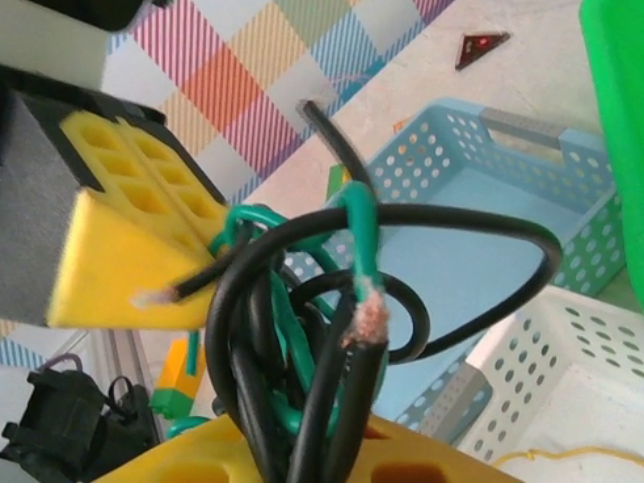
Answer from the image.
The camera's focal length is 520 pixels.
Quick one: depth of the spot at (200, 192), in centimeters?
14.3 centimetres

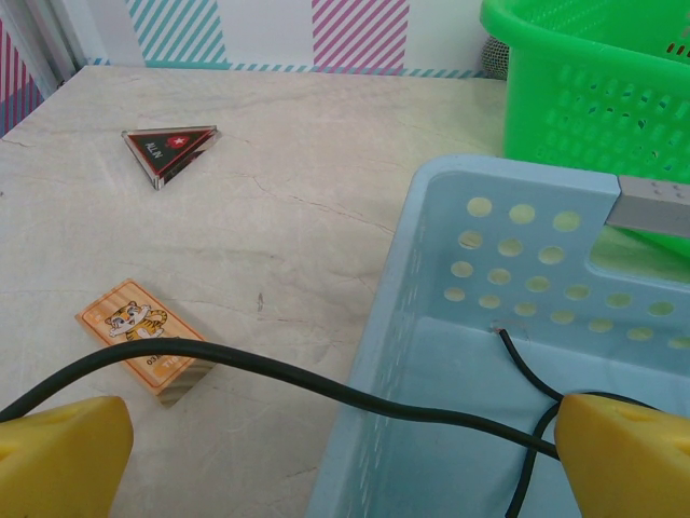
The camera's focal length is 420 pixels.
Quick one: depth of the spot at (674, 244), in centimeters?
21.5 centimetres

